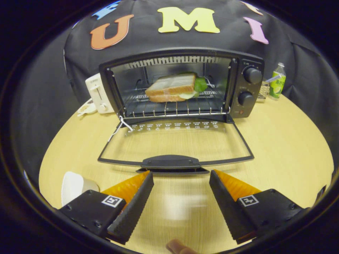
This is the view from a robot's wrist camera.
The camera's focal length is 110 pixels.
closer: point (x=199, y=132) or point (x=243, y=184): point (x=243, y=184)
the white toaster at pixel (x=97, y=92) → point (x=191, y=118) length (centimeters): 28.8
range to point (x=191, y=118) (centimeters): 28.3
